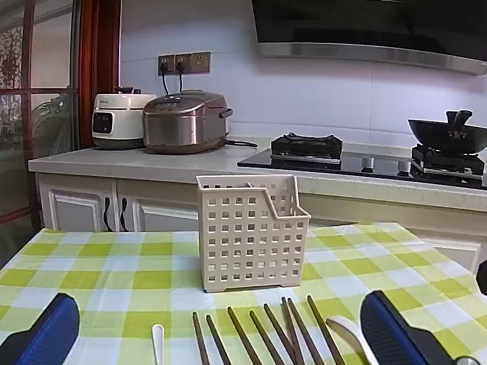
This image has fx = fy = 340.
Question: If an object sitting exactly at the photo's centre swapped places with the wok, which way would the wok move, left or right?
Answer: left

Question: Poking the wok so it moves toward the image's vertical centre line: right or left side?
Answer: right

